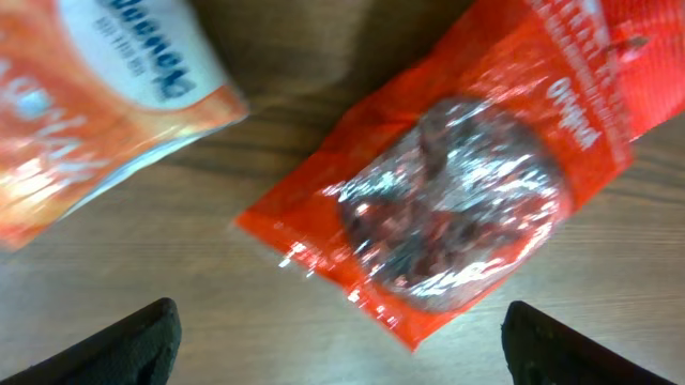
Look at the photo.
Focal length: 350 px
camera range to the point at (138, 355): 8 centimetres
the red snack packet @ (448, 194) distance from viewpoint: 11 centimetres
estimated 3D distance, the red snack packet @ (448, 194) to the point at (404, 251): 2 centimetres
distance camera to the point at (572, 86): 11 centimetres
